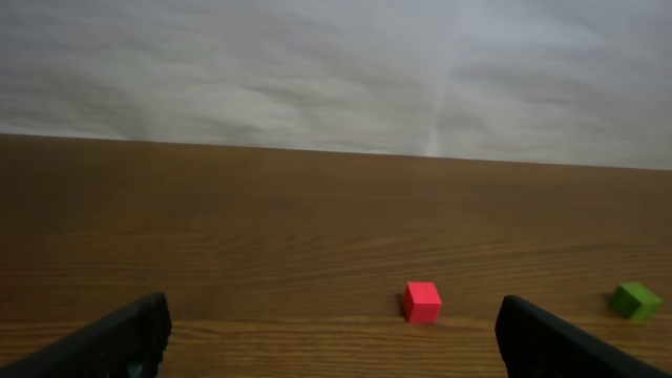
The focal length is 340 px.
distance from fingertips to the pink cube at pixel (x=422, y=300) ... 9.2 in
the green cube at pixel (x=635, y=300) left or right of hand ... Right
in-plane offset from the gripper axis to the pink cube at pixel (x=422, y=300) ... Right 2.9 in; down 5.9 in
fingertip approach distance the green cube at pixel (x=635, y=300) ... 7.9 in
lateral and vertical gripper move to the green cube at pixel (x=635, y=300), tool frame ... Right 11.6 in; down 6.9 in
